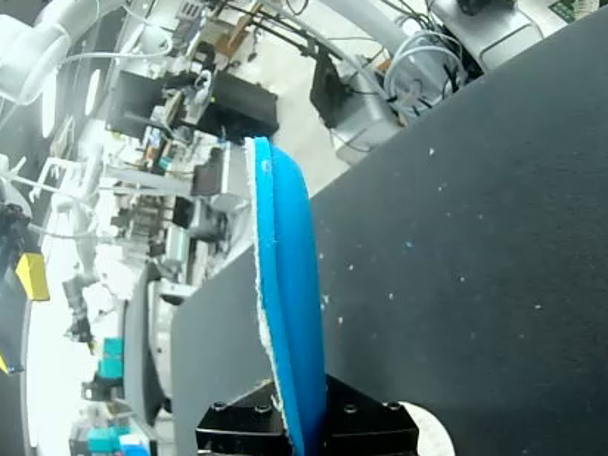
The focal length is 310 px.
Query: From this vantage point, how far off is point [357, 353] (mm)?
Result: 205
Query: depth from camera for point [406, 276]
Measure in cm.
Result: 19.0
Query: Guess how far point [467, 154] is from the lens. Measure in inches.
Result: 6.8
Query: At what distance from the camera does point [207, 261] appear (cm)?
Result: 254.2
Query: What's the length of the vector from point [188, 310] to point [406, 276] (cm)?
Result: 49.7
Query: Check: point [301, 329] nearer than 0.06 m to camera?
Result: no
